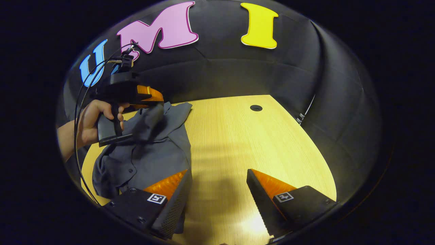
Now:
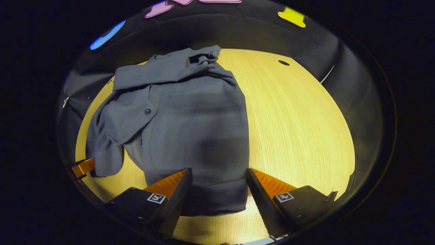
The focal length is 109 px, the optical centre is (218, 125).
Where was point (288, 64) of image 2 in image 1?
[260, 109]
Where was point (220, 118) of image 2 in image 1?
hidden
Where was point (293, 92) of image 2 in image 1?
[251, 149]
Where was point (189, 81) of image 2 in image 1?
[157, 148]
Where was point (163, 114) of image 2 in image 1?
[139, 174]
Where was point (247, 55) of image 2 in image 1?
[218, 106]
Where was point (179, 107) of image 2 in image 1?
[148, 171]
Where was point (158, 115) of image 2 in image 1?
[136, 175]
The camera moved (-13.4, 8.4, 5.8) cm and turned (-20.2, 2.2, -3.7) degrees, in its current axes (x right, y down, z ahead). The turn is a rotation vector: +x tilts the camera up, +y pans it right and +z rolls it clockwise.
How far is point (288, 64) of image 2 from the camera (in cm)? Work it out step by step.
Same point in image 1: (260, 109)
Lens distortion: too large to triangulate
Depth by eye ~ 34.2 cm
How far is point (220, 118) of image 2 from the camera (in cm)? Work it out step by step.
Same point in image 1: hidden, so can't triangulate
Depth by eye ~ 18.5 cm
